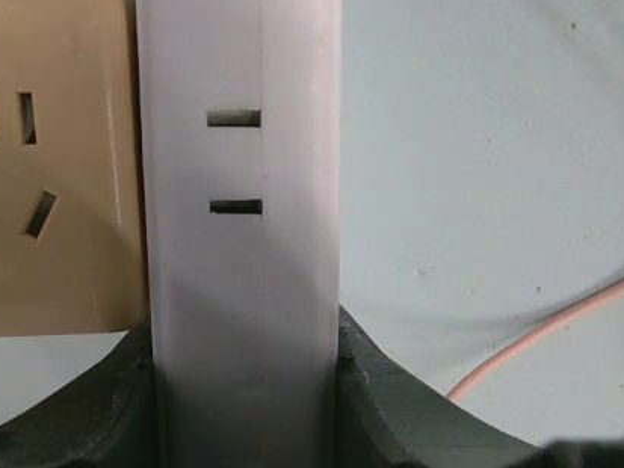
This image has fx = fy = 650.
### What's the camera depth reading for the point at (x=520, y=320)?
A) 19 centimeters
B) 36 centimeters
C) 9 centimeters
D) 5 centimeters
A)

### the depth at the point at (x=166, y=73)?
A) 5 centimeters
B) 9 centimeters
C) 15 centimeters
B)

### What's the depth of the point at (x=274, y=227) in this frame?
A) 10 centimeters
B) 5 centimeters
A)

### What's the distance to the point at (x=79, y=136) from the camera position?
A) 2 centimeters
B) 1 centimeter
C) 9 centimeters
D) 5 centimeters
C)

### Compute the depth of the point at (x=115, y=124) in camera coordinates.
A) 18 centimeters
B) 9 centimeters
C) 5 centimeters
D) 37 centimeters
B)

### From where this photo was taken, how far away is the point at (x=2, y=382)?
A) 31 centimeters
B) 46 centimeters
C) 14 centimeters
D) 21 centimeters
D)

